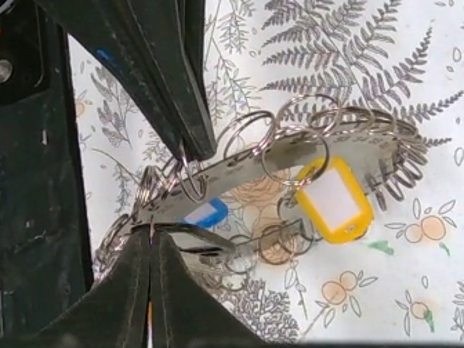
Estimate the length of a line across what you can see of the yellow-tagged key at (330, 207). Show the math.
Physical span ≈ 2.1 cm
Endpoints: (312, 220), (359, 188)
Apparent span = √((359 − 312)² + (220 − 188)²) = 57 px
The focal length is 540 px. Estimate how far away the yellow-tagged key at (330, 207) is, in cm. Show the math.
Distance from the camera = focal length × physical span / apparent span = 540 × 2.1 / 57 = 19.9 cm
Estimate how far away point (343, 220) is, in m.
0.21
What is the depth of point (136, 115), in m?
0.37
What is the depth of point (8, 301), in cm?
36.1
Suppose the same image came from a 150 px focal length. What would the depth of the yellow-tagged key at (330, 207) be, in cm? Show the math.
Distance from the camera = focal length × physical span / apparent span = 150 × 2.1 / 57 = 5.5 cm
